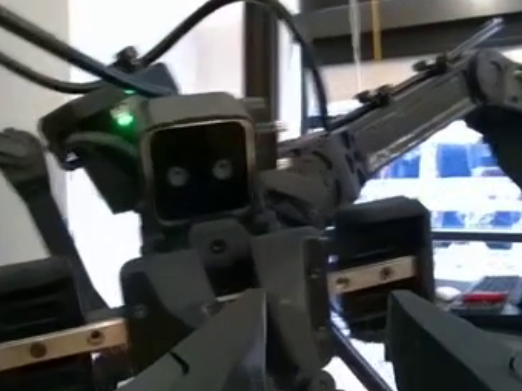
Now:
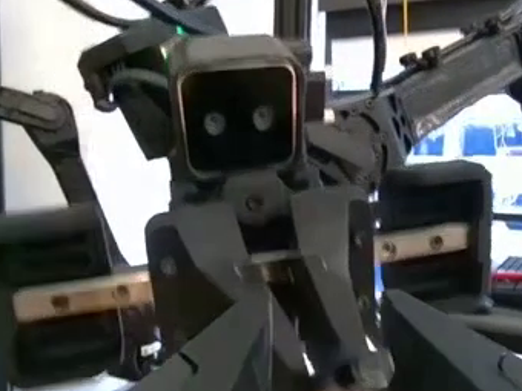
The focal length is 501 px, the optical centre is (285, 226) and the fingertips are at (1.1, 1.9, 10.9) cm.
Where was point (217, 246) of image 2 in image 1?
[184, 288]
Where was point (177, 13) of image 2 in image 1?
[126, 76]
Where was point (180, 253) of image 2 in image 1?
[150, 298]
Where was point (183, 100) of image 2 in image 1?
[149, 155]
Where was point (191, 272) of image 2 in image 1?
[161, 314]
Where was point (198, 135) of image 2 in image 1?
[163, 188]
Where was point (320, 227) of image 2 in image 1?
[278, 266]
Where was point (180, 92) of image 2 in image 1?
[144, 149]
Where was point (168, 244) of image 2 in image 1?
[139, 290]
